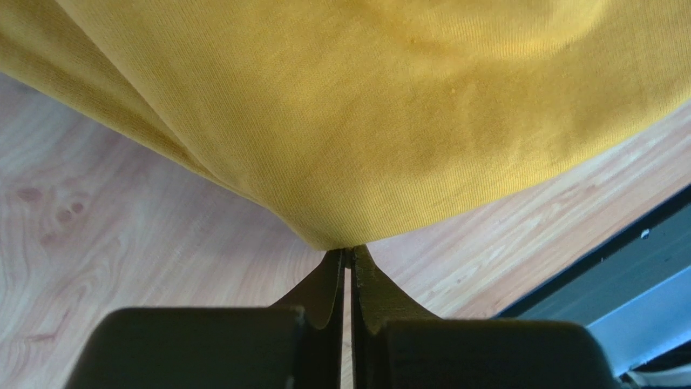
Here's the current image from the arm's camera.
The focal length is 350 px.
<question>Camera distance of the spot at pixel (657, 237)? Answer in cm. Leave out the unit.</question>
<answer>25.3</answer>
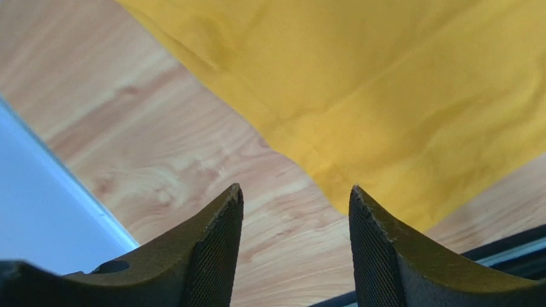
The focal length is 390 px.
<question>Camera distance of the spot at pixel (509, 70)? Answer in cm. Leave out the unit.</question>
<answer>23.9</answer>
